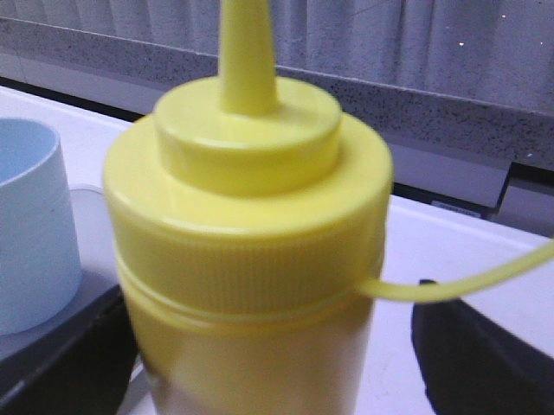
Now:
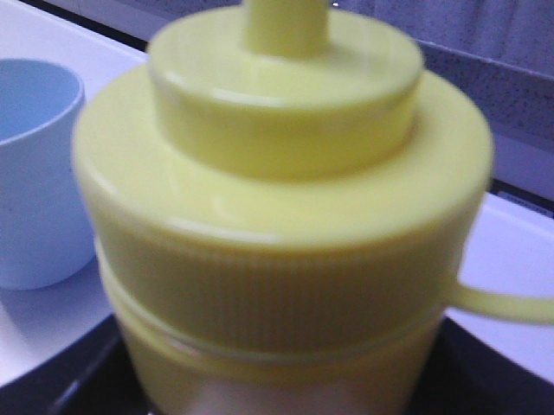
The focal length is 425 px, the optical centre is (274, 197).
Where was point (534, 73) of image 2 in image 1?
[441, 95]
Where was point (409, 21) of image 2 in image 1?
[334, 62]
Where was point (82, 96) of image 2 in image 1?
[58, 146]
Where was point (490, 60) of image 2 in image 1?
[404, 88]
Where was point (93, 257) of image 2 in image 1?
[73, 294]
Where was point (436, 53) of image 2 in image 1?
[360, 87]
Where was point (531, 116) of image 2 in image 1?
[445, 131]
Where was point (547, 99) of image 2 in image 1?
[455, 116]
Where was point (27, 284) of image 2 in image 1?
[14, 324]
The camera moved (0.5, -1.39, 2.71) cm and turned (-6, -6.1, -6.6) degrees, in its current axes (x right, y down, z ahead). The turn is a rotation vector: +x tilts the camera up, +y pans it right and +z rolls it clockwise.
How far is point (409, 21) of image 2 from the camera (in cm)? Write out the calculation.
In image 1: (334, 62)
Lens distortion: small
Corrected for the turn = (334, 62) rotated by (6, 6.1, 6.6) degrees = (403, 18)
Shift in x = 403 - 409 = -6 px, too small to triangulate
Depth ≈ 33.2 cm
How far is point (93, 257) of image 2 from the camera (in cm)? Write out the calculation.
In image 1: (73, 294)
Lens distortion: small
Corrected for the turn = (73, 294) rotated by (6, 6.1, 6.6) degrees = (122, 225)
Shift in y = 225 - 257 = -32 px
Pixels from centre = 225 - 197 = 28 px
Depth = (focal length * move down - pixels from centre * move ahead) / shift = (425 * (-1.39) - 28 * 2.71) / (-32) = (-590.75 - 75.88) / (-32) = -666.63 / (-32) = 20.8 cm
